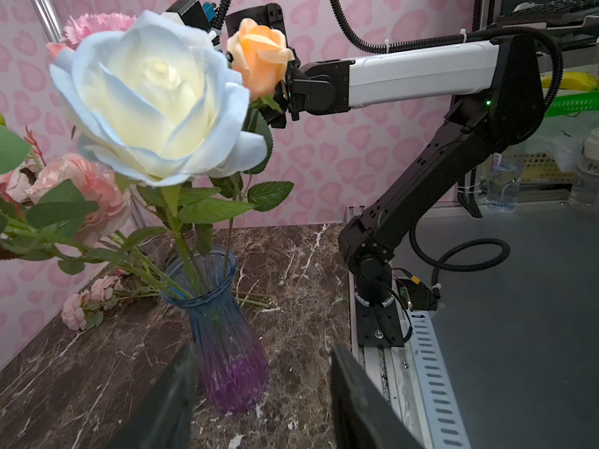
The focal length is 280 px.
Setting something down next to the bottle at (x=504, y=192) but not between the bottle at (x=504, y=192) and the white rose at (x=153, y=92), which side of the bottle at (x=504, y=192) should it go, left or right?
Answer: Right
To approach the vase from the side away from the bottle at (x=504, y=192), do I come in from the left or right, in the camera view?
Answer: Left
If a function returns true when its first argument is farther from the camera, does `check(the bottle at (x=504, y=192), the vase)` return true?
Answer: Yes
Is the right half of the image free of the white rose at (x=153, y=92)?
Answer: Yes
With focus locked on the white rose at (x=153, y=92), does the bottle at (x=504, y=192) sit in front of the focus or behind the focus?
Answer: Behind the focus
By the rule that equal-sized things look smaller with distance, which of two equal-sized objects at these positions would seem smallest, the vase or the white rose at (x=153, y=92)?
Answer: The vase
